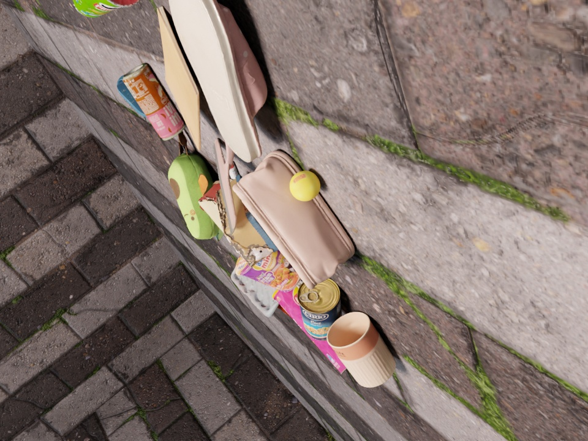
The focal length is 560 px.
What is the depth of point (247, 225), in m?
0.923
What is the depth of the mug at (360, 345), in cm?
98.9
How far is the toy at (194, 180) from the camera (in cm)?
122.6
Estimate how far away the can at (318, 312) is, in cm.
102.9
